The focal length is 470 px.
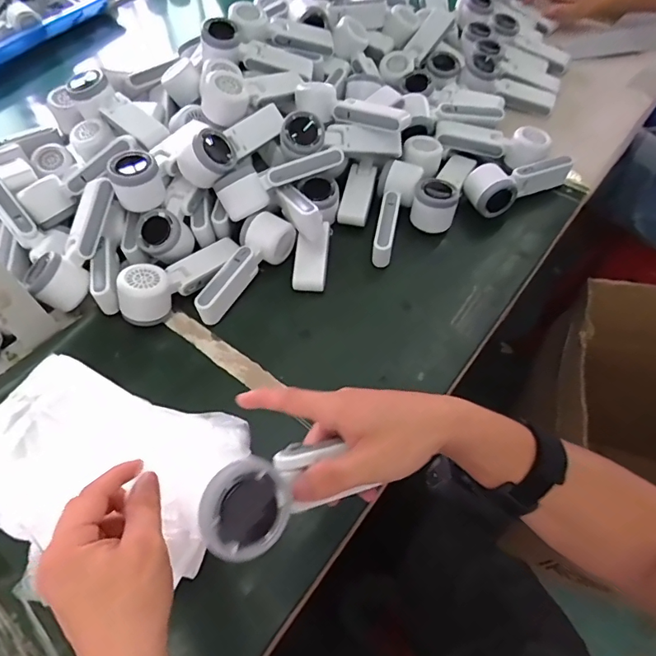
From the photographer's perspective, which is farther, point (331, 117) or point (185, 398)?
point (331, 117)

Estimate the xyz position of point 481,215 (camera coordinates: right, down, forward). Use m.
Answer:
(0.217, -0.159, 0.667)

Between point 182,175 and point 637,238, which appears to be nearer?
point 182,175

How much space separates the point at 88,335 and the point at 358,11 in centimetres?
67.3

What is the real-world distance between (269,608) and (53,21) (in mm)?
1156

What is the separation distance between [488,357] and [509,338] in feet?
0.303

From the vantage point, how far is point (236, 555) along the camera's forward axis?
282 mm

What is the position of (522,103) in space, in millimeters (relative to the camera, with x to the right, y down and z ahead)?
(323, -374, 786)

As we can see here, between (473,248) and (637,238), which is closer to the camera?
(473,248)

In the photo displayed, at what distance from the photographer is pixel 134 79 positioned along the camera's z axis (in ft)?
2.392

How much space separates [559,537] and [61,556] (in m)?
0.352

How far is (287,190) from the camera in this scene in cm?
61.0

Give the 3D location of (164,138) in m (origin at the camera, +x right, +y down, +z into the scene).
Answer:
(-0.220, -0.255, 0.636)

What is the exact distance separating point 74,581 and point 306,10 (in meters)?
0.840

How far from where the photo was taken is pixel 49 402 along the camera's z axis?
0.464 meters

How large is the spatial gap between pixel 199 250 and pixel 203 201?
75 mm

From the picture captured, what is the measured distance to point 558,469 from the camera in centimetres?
34.5

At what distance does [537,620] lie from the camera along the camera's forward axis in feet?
1.868

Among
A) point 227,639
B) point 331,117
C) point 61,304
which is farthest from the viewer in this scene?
point 331,117

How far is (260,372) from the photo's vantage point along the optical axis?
54.3 cm

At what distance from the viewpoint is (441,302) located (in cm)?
60.7

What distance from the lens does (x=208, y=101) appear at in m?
0.618

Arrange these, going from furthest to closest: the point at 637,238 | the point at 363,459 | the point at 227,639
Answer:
the point at 637,238, the point at 227,639, the point at 363,459
